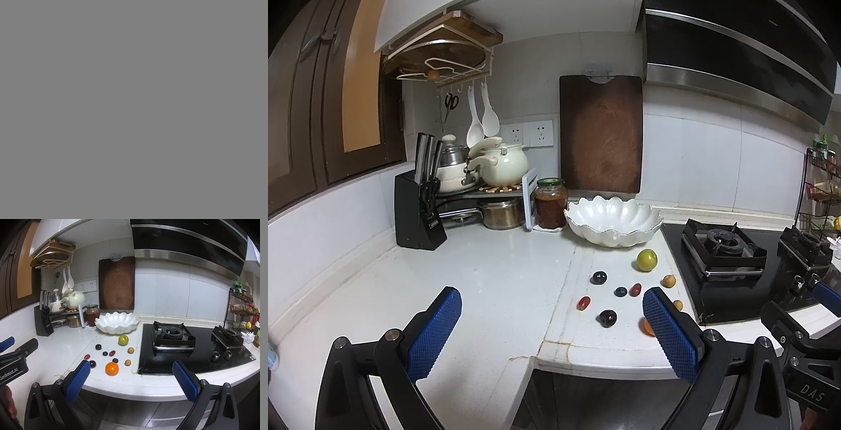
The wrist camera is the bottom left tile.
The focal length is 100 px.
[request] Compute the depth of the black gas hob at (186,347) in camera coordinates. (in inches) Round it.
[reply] The depth is 16 in.
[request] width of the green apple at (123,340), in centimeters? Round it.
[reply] 5 cm wide.
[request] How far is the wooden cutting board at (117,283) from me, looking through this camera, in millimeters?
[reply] Maybe 643 mm.
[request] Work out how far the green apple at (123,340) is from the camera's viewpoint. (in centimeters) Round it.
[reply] 45 cm, roughly.
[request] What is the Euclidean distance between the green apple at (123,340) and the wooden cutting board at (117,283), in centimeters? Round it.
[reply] Roughly 42 cm in a straight line.
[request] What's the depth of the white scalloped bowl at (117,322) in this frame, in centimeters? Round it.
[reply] I'd say 71 cm.
